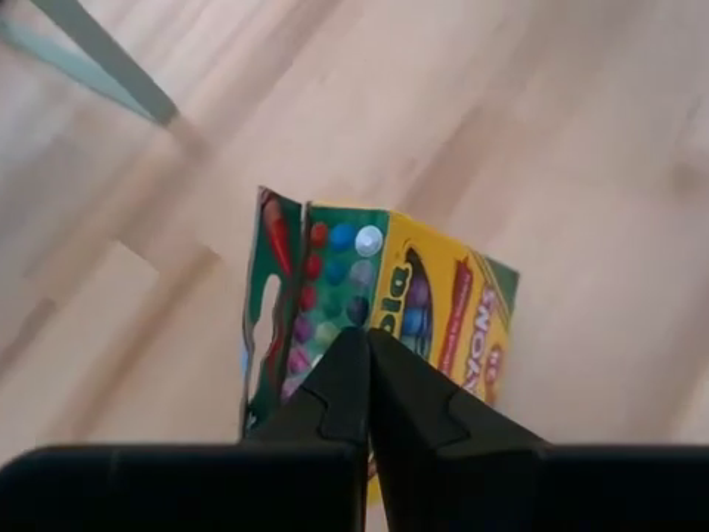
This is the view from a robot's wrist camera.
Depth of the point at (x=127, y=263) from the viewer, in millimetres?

Roughly 262 mm from the viewpoint.

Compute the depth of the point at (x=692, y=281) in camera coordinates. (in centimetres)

Roughly 20.6 cm.

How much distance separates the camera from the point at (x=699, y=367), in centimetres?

I'd estimate 19.5 cm.

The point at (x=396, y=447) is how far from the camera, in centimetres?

It's roughly 7.7 cm from the lens.

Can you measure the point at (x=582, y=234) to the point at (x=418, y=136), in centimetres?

Just about 9.3 cm.

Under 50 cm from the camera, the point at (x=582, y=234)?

yes

